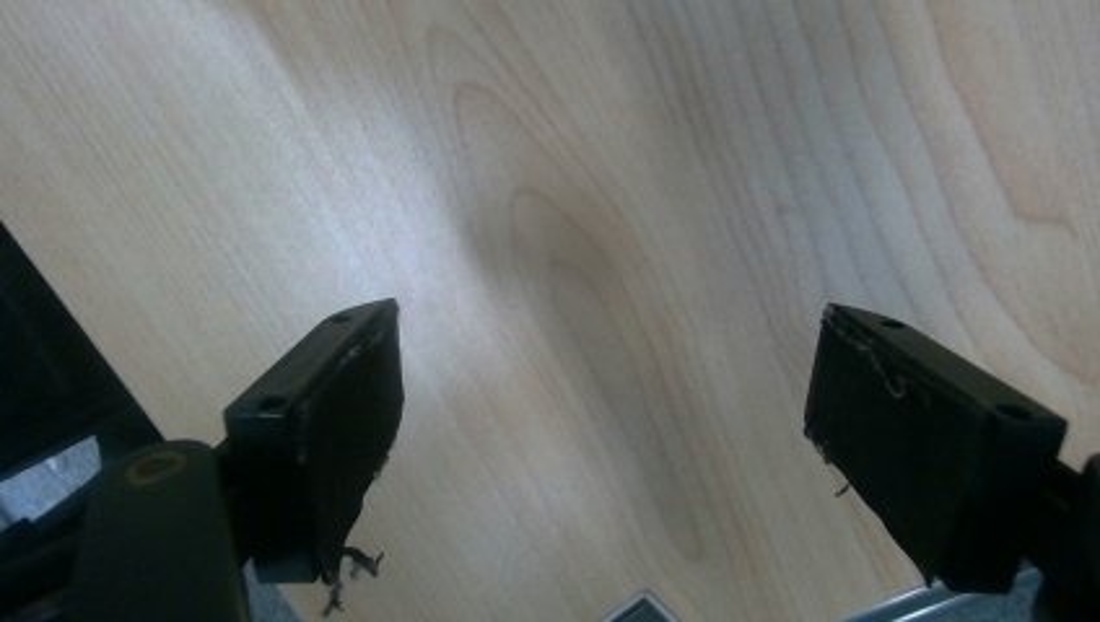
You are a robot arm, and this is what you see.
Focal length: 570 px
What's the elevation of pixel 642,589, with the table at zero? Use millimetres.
0
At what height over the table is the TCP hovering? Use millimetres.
46
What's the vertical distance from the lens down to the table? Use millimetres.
153
